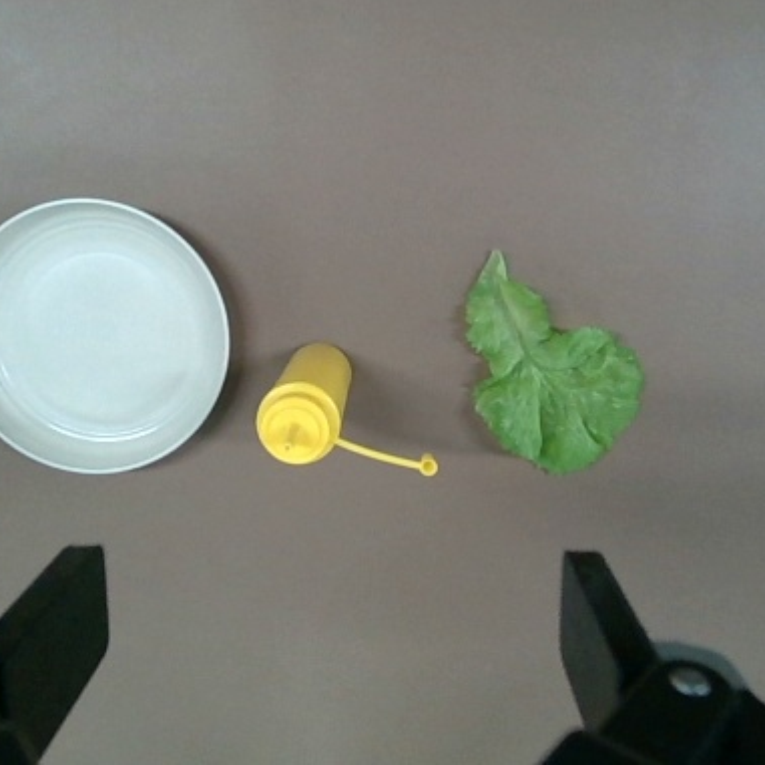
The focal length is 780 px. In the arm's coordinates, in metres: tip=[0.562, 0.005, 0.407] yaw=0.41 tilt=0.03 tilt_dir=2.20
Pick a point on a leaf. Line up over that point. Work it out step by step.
Leaf: at (559, 394)
Where the gripper would land: (376, 318)
Gap right in the image ~ 0.132 m
Gap up in the image ~ -0.053 m
Image right, in the arm's axes = (cos(yaw), sin(yaw)) = (cos(0.41), sin(0.41)) = (0.917, 0.399)
Image up, in the arm's axes = (-sin(yaw), cos(yaw)) = (-0.399, 0.917)
Move = gap right * image right + gap up * image up = 0.132 * (0.917, 0.399) + (-0.053) * (-0.399, 0.917) = (0.142, 0.004) m
Target = tip + move = (0.562, 0.005) + (0.142, 0.004) = (0.704, 0.009) m
Distance to move = sqrt(0.142**2 + 0.004**2) = 0.142 m
Lined up to begin with (within 0.02 m)? 0.142 >= 0.02, so no
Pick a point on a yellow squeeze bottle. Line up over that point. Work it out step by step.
Yellow squeeze bottle: at (300, 412)
Where the gripper would land: (376, 318)
Gap right in the image ~ -0.038 m
Gap up in the image ~ -0.030 m
Image right, in the arm's axes = (cos(yaw), sin(yaw)) = (cos(0.41), sin(0.41)) = (0.917, 0.399)
Image up, in the arm's axes = (-sin(yaw), cos(yaw)) = (-0.399, 0.917)
Move = gap right * image right + gap up * image up = -0.038 * (0.917, 0.399) + (-0.030) * (-0.399, 0.917) = (-0.023, -0.043) m
Target = tip + move = (0.562, 0.005) + (-0.023, -0.043) = (0.539, -0.038) m
Distance to move = sqrt((-0.023)**2 + (-0.043)**2) = 0.049 m
Lined up to begin with (within 0.02 m)? 0.049 >= 0.02, so no
